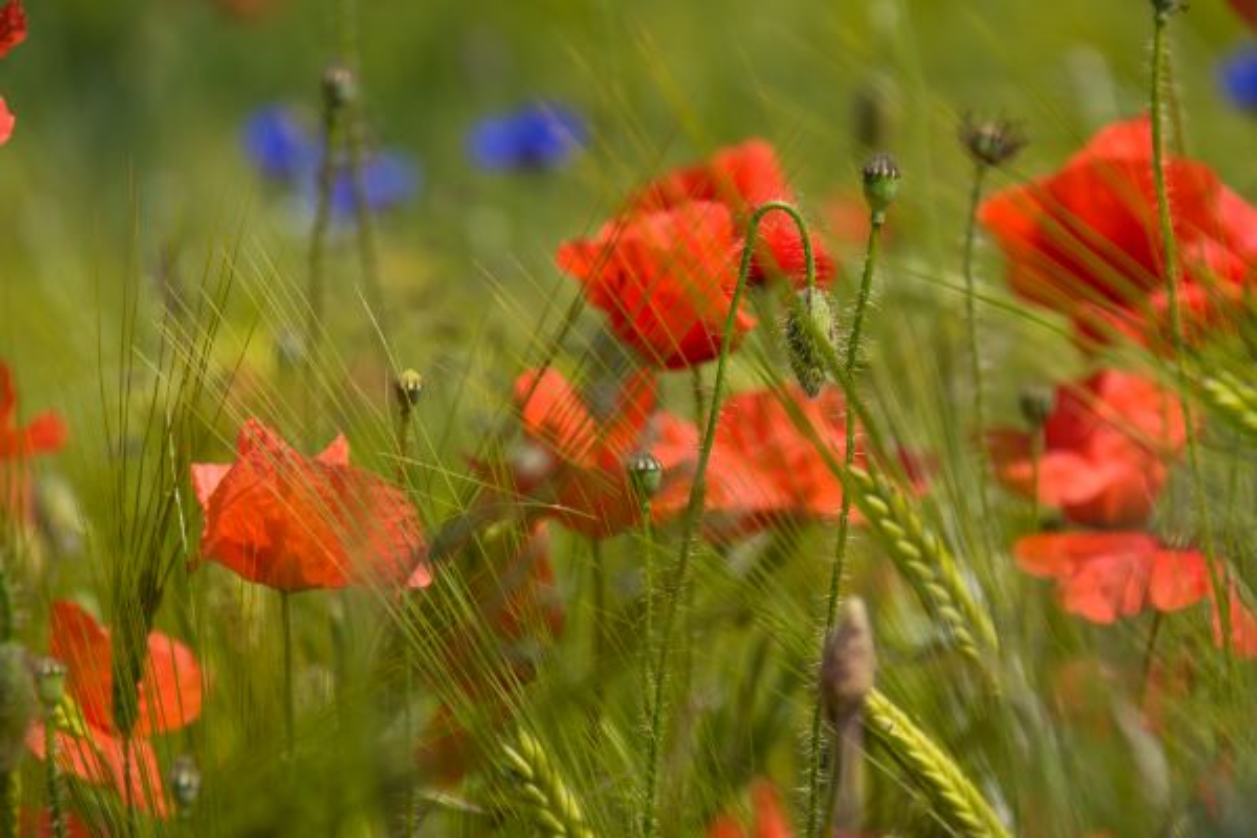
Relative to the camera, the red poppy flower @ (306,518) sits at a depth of 726 millimetres.
